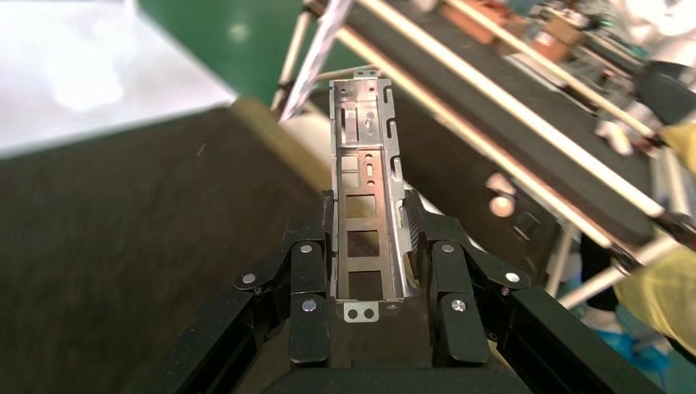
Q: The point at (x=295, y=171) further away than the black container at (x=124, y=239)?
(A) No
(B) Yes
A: (B)
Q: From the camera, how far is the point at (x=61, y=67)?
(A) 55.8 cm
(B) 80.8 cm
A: (A)
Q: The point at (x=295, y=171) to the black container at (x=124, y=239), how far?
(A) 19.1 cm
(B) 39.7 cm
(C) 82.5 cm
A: (A)
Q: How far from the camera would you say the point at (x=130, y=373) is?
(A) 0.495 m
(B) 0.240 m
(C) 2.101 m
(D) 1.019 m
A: (B)
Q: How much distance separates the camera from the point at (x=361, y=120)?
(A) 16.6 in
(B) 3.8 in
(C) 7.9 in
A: (C)
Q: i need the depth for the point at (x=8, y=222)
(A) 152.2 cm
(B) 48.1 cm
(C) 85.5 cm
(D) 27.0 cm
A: (D)
